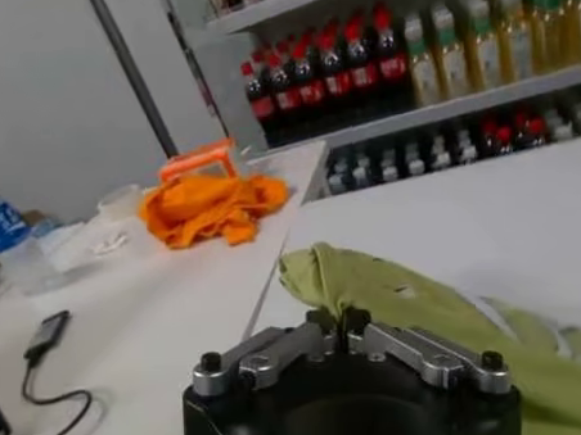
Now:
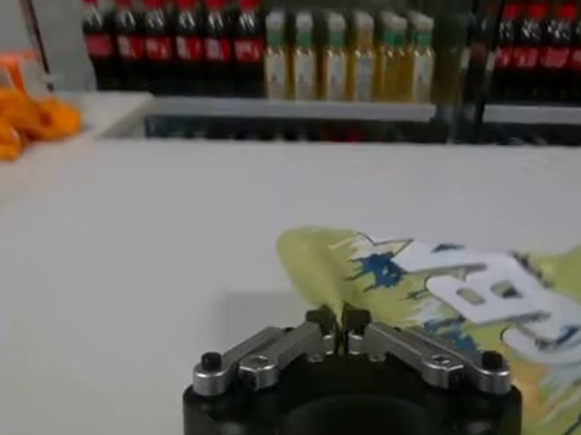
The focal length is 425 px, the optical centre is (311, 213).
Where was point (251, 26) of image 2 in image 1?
[390, 42]
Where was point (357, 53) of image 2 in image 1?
[509, 30]
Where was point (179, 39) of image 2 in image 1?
[328, 78]
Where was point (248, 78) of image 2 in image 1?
[400, 92]
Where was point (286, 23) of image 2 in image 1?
[424, 28]
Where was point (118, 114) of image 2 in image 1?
[309, 170]
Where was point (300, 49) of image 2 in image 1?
[445, 48]
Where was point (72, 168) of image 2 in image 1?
[303, 237]
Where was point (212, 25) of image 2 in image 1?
[354, 53]
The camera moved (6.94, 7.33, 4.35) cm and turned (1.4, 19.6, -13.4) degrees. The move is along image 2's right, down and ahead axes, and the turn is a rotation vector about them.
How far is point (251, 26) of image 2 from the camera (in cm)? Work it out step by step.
Match in image 1: (390, 42)
Lens distortion: small
Without the rotation = (390, 42) rotated by (-1.4, -19.6, 13.4) degrees = (280, 63)
Disparity in y = 63 - 26 = 37 px
Pixels from centre = 63 - 213 = -150 px
Depth = (focal length · move down - pixels from centre · move ahead) / disparity = (425 · 7.33 - (-150) · 4.35) / 37 = (3115.25 - (-652.5)) / 37 = 3767.75 / 37 = 101.8 cm
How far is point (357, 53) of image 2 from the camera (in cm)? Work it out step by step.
Match in image 1: (509, 30)
Lens distortion: small
Without the rotation = (509, 30) rotated by (-1.4, -19.6, 13.4) degrees = (382, 89)
Disparity in y = 89 - 53 = 36 px
Pixels from centre = 89 - 213 = -124 px
Depth = (focal length · move down - pixels from centre · move ahead) / disparity = (425 · 7.33 - (-124) · 4.35) / 36 = (3115.25 - (-539.4)) / 36 = 3654.65 / 36 = 101.5 cm
